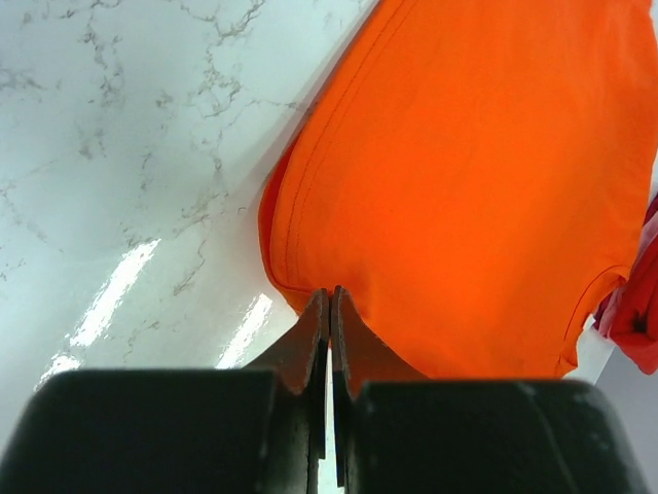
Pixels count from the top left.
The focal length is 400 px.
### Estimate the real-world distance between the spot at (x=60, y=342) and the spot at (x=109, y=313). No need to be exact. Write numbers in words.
two centimetres

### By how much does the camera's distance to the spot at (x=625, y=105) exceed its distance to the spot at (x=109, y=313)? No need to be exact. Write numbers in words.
twenty-five centimetres

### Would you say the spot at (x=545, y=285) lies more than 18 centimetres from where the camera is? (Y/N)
Y

